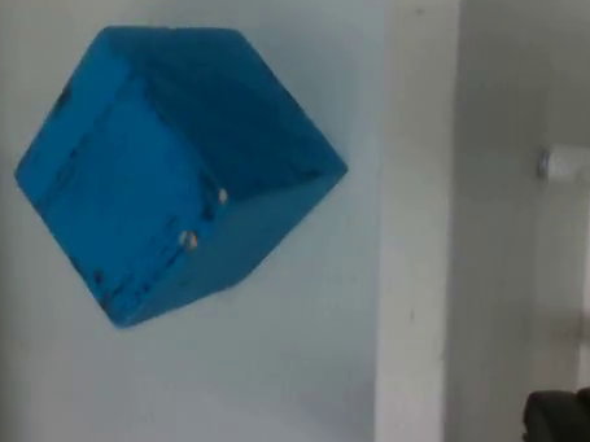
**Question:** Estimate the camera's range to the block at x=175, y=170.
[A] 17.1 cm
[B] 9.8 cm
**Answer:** A

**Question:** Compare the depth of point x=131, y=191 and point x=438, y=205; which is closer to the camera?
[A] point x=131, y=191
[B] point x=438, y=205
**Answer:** B

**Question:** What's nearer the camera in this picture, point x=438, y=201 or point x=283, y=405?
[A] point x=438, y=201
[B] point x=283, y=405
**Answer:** A

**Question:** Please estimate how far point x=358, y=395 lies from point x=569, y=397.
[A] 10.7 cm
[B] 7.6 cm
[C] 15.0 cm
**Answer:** A

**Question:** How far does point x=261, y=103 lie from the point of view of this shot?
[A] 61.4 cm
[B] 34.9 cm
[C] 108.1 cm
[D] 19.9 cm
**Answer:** D

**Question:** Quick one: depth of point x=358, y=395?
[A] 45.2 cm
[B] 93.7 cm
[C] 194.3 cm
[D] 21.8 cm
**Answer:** D

